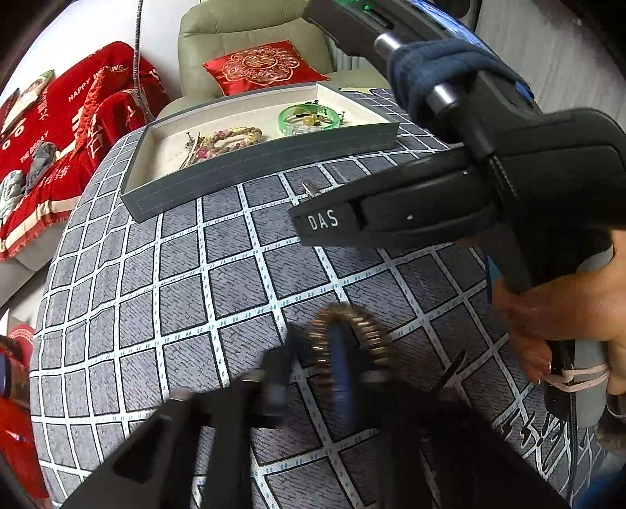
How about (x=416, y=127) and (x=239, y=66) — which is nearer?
(x=416, y=127)

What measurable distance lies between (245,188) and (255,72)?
82.1 centimetres

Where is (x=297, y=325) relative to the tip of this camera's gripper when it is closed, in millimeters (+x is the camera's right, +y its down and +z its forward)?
(-10, -3, 2)

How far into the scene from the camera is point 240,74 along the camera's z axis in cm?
65.6

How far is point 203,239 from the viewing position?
0.547ft

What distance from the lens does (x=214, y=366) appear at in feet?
0.381

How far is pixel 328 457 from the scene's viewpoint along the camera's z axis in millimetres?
91

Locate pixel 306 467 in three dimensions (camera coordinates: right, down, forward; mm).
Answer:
(-4, 97, 88)

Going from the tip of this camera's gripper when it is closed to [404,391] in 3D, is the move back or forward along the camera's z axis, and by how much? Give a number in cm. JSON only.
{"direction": "back", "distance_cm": 6.1}

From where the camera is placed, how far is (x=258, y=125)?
0.275 meters

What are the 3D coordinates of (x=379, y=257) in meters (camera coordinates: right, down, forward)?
(0.043, -0.007, 0.159)

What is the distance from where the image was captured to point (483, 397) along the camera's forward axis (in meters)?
0.103

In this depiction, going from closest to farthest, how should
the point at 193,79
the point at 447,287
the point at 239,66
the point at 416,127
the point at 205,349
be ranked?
the point at 205,349
the point at 447,287
the point at 416,127
the point at 239,66
the point at 193,79

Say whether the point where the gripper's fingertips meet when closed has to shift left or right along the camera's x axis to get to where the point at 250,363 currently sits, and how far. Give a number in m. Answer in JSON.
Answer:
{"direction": "left", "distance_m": 0.035}

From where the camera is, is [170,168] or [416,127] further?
[416,127]

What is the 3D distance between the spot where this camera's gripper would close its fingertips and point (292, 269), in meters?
0.043

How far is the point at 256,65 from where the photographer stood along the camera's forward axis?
0.667 m

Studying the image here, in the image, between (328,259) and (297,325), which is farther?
(328,259)

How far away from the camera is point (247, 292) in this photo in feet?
0.469

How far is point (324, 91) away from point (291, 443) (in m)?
0.439

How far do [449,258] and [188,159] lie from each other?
27.0 cm

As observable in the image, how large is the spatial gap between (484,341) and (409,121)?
1.135ft

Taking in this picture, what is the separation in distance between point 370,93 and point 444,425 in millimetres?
552

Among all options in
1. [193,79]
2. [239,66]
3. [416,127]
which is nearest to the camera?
[416,127]

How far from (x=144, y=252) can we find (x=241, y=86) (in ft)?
2.701

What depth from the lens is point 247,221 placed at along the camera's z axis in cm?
17.7

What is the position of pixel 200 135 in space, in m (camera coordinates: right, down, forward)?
(-0.159, -0.183, 0.270)
